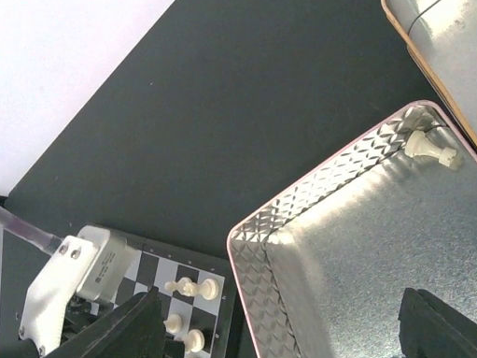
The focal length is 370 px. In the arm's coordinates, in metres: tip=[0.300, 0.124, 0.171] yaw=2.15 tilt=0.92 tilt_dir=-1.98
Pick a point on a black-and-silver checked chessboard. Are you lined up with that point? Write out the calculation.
Black-and-silver checked chessboard: pixel (163, 263)
Going straight down, the gripper lands at: (438, 297)
Error right in the picture: about -0.252 m
Error up in the picture: about 0.029 m
Picture right, in the arm's axes = (cos(yaw), sin(yaw)) = (cos(2.15), sin(2.15)) = (-0.547, 0.837)
Picture up, in the arm's axes = (-sin(yaw), cos(yaw)) = (-0.837, -0.547)
Move = error right * picture right + error up * picture up = -0.252 * (-0.547, 0.837) + 0.029 * (-0.837, -0.547) = (0.114, -0.227) m
Target = tip + move = (0.300, 0.124) + (0.114, -0.227) = (0.414, -0.103) m
Length of the move = sqrt(0.114^2 + (-0.227)^2) = 0.254 m
Lined up (within 0.02 m)? 0.254 >= 0.02, so no
